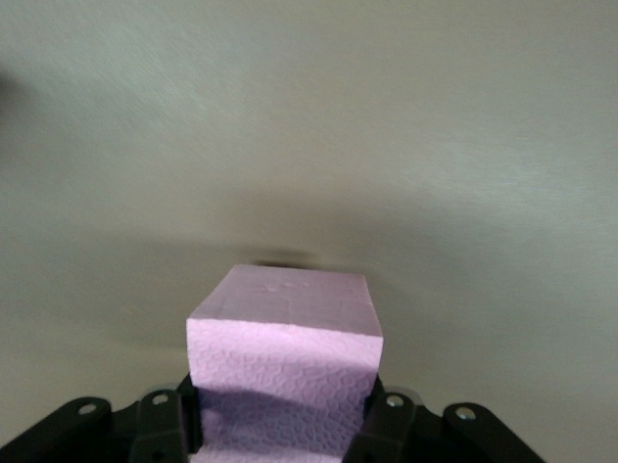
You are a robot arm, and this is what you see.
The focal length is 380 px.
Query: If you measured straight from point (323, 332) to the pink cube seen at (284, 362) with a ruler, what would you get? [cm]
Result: 1.6 cm
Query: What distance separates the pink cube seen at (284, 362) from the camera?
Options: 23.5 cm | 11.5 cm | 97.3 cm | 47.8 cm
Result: 11.5 cm
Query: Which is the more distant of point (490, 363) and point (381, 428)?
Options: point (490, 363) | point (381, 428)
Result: point (490, 363)
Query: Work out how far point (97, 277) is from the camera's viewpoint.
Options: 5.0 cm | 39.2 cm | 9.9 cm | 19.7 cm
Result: 19.7 cm
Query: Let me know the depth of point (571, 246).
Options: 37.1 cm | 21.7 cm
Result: 21.7 cm
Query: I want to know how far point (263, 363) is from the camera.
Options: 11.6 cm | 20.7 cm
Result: 11.6 cm
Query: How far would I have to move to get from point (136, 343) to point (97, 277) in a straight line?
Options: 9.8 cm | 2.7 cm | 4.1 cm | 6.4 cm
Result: 4.1 cm
